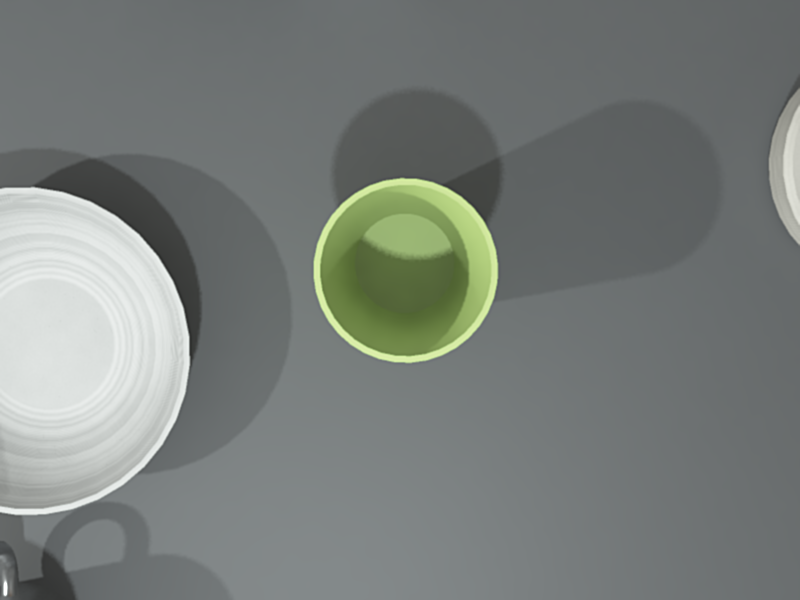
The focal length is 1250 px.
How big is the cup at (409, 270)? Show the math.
Actual size ≈ 9.0 cm
Edges: (314, 270), (497, 270)
Size in pixels = 497 - 314 = 183 px
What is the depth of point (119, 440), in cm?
70.9
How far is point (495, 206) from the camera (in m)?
0.724
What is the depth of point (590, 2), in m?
0.716
